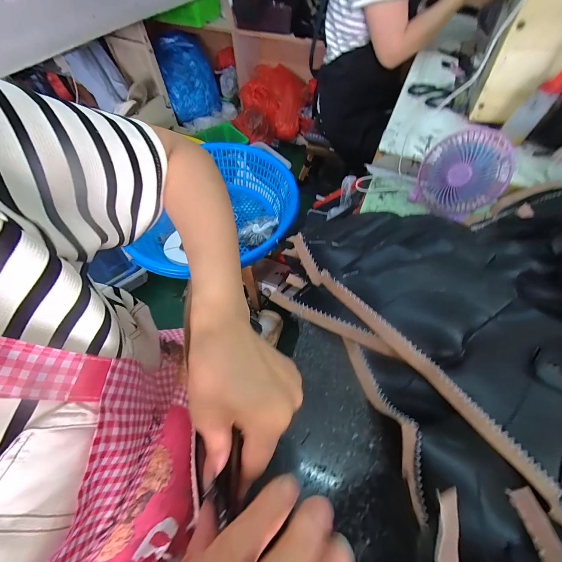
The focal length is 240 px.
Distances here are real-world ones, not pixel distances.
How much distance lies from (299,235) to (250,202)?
1.914 feet

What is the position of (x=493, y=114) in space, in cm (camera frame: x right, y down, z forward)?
(48.6, -38.2, 55.2)

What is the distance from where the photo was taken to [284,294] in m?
0.944

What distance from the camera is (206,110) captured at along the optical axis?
1.598 metres

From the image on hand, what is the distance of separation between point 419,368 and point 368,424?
0.084 meters

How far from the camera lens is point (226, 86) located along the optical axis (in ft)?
5.235

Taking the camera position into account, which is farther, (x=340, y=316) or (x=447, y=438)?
(x=340, y=316)

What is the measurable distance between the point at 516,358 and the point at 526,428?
6.3 centimetres

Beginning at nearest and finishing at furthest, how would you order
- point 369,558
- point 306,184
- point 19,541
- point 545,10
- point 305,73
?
point 19,541
point 369,558
point 545,10
point 306,184
point 305,73

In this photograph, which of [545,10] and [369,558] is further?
[545,10]

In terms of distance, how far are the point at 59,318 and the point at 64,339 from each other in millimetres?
16

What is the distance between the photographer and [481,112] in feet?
1.841

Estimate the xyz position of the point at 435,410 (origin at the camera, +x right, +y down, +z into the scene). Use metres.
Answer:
(0.163, 0.136, 0.254)

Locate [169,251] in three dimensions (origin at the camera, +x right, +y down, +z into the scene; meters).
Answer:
(-0.347, -0.093, 0.754)

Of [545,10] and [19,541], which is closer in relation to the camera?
[19,541]

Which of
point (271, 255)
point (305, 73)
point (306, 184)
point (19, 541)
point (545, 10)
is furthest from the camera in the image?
point (305, 73)

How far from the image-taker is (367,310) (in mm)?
287

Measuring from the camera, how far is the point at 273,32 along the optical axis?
1254mm

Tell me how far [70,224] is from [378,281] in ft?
1.009

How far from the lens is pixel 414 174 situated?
53.1cm

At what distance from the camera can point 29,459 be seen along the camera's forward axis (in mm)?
145

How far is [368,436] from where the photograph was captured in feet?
0.855

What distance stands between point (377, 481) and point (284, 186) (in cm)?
75.4
